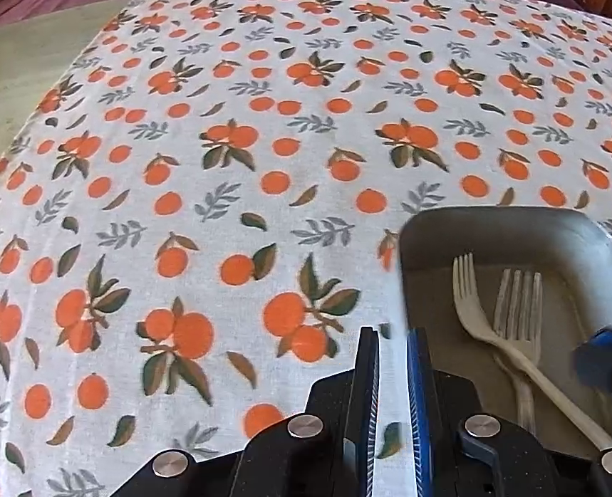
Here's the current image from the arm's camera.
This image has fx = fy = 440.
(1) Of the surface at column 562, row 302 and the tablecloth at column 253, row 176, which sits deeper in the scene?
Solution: tablecloth at column 253, row 176
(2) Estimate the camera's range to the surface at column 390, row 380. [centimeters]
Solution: 21.6
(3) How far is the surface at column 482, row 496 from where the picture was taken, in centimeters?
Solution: 6.3
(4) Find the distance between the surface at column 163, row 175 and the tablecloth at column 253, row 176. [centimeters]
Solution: 7.0
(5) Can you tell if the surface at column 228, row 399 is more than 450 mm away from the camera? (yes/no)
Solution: No.
